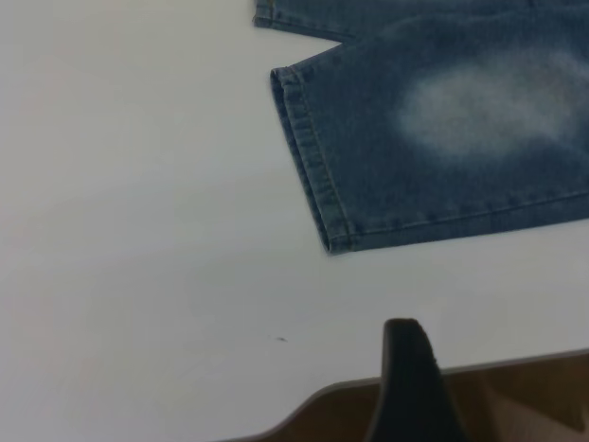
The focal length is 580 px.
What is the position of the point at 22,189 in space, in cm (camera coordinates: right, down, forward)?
(-20.8, -2.4, 45.1)

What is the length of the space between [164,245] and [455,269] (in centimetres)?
20.4

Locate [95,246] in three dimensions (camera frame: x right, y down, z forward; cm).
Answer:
(-14.3, 1.8, 42.0)

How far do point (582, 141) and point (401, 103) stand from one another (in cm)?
13.7

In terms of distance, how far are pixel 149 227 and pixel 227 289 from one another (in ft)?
0.261

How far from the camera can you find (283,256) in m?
0.407

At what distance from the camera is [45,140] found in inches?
18.79

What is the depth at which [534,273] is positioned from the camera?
389 mm

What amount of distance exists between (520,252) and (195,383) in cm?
23.3

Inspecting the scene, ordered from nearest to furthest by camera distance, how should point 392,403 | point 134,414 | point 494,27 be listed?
1. point 392,403
2. point 134,414
3. point 494,27

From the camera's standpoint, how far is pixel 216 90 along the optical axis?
19.54 inches

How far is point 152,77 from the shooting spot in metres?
0.510

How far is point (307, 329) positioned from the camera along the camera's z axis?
376 mm

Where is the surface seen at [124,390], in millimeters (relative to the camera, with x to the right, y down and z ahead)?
(-105, 105, 361)

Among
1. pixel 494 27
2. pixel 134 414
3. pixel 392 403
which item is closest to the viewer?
pixel 392 403

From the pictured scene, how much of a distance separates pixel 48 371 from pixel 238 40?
1.052ft

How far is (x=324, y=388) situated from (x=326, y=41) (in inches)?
12.13

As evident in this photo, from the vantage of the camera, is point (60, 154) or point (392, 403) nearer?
point (392, 403)

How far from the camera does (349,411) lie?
34.7 cm

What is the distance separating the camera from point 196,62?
516 millimetres

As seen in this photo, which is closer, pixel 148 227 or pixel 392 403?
pixel 392 403

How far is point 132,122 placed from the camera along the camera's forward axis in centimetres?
48.3

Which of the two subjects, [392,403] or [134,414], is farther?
[134,414]
